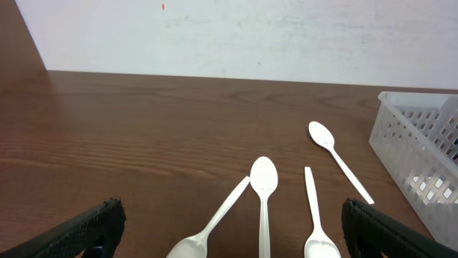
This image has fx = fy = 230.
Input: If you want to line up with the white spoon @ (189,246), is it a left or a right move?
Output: left
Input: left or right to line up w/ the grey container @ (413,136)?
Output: right
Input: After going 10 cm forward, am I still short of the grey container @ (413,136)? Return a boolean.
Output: true
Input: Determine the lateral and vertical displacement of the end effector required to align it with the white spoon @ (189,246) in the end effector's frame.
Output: 1.6 in to the left, 5.5 in down
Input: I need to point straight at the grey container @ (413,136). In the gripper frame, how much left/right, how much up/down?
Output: 8.7 in to the right, 2.3 in down
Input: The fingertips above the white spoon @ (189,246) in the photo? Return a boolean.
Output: true
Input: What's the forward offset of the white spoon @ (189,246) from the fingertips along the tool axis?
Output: 3.5 in
